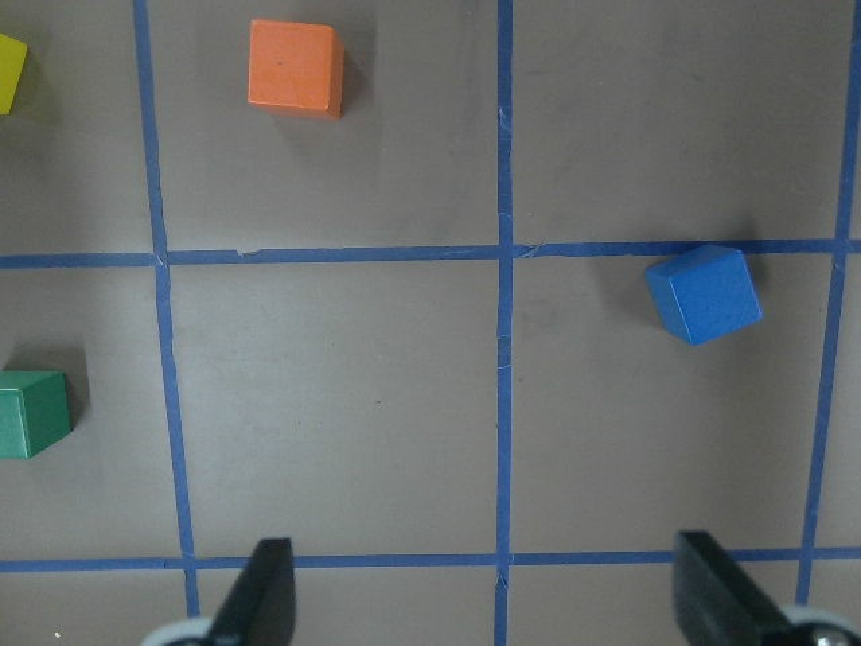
**Still short of the green block at (34, 404) after the jaws advance 0.4 m straight ahead? Reply YES or NO.**
NO

**How far apart are the fingertips and the blue block at (704, 292)?**
0.294 m

**Work out how far left or right the green block at (34, 404) is from the claw.**
0.286 m to the left

